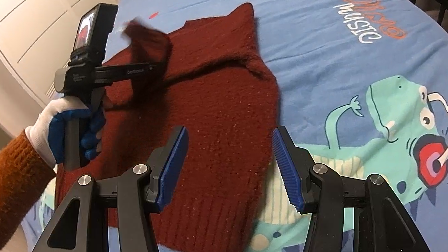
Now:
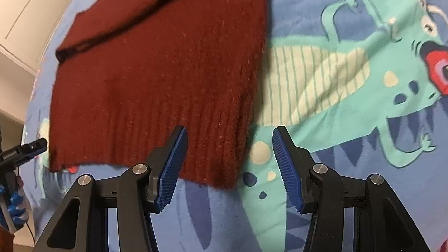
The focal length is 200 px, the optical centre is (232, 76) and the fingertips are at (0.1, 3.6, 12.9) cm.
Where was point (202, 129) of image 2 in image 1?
[212, 221]
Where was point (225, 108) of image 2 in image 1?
[232, 207]
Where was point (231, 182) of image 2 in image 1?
out of view
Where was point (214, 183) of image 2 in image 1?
out of view
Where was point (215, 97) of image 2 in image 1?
[224, 196]
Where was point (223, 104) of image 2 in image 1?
[231, 204]
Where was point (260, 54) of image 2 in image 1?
[266, 167]
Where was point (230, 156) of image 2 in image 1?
[234, 246]
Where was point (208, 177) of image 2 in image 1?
out of view
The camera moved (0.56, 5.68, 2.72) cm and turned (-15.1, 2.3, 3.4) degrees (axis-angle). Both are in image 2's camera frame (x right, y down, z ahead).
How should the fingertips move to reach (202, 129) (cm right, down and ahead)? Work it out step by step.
Match in image 1: (212, 221)
Lens distortion: too large to triangulate
Depth ≈ 17.7 cm
Right of the camera = (x - centre x) · depth / focal length = (202 - 232) · 17.7 / 200 = -2.7 cm
Down from the camera = (y - centre y) · depth / focal length = (129 - 76) · 17.7 / 200 = 4.7 cm
Offset = (right, down, depth) - fingertips = (-2.7, 4.7, 17.7) - (0.1, 3.6, 12.9) = (-2.8, 1.1, 4.8) cm
Between the fingers? no
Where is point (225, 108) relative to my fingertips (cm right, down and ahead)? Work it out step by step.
Match in image 1: (232, 207)
Lens distortion: too large to triangulate
Depth ≈ 17.3 cm
Right of the camera = (x - centre x) · depth / focal length = (225 - 232) · 17.3 / 200 = -0.6 cm
Down from the camera = (y - centre y) · depth / focal length = (108 - 76) · 17.3 / 200 = 2.8 cm
Offset = (right, down, depth) - fingertips = (-0.6, 2.8, 17.3) - (0.1, 3.6, 12.9) = (-0.7, -0.8, 4.4) cm
Between the fingers? no
